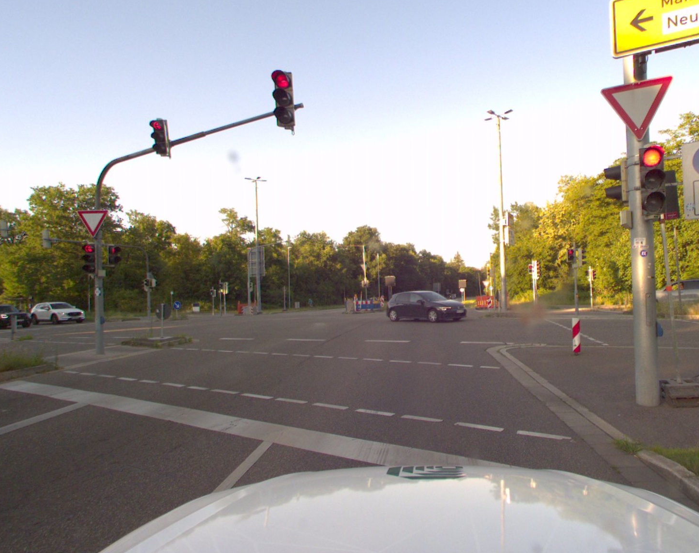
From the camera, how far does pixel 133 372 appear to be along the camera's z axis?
405 inches

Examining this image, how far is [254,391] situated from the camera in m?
7.54

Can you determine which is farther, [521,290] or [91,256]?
[91,256]

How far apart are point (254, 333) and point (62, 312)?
82.9 feet

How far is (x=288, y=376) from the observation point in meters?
8.76

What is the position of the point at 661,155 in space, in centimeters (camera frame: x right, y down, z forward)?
(374, -143, 513)

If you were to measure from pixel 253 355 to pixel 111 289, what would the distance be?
210 feet

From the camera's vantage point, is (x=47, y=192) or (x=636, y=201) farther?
(x=47, y=192)

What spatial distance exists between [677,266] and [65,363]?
41.0 meters

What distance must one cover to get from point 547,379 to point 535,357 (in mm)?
2227

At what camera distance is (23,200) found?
74998mm

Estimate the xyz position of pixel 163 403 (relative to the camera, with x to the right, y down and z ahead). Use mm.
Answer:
(-2576, 1793, 7053)

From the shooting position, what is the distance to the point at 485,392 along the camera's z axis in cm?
661

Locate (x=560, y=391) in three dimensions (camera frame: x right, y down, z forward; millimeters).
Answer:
(3129, 1671, 6449)

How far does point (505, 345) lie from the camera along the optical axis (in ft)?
38.3

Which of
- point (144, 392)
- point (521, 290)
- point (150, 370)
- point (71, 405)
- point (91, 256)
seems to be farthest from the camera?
point (91, 256)

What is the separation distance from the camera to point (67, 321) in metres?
38.0

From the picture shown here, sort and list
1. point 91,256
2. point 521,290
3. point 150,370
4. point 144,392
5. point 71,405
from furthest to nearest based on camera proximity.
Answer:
point 91,256 > point 521,290 > point 150,370 > point 144,392 > point 71,405

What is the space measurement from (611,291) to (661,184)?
51249 mm

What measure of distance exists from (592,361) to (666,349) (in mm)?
2513

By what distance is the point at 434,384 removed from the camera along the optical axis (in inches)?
293

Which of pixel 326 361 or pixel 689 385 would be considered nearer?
pixel 689 385

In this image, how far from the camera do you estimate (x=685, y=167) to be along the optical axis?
198 inches
